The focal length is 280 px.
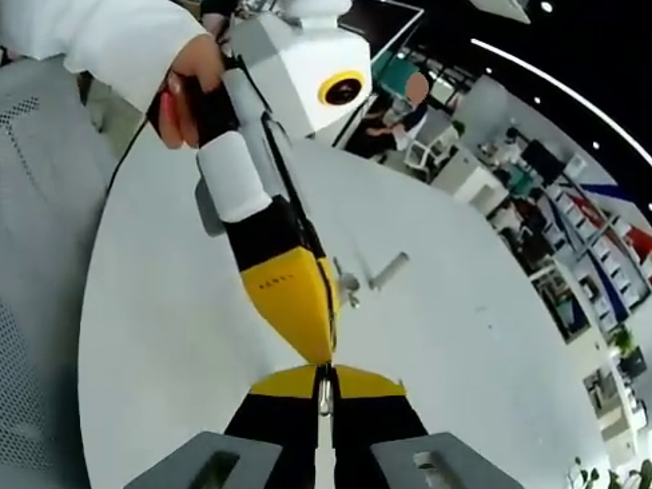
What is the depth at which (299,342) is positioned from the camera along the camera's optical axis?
109mm

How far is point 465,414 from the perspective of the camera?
28.0cm

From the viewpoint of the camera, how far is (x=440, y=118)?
7.913ft

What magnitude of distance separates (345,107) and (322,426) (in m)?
0.23

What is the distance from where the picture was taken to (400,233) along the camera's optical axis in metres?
0.51

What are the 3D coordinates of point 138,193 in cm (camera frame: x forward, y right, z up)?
(26.1, -20.6, 5.7)

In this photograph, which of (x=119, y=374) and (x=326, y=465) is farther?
(x=326, y=465)

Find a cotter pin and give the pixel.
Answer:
(323, 397)

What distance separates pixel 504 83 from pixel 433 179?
317.1cm

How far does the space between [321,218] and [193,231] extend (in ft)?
0.62

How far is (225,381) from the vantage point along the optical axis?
18.9cm

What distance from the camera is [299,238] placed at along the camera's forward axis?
106mm

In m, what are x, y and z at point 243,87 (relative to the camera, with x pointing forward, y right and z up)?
(0.111, -0.036, 0.071)

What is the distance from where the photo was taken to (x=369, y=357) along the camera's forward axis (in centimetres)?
27.7

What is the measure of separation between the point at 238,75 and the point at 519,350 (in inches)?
25.31

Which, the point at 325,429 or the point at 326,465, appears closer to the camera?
the point at 326,465

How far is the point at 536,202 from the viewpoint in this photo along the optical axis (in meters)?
3.87

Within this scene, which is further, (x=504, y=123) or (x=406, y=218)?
(x=504, y=123)
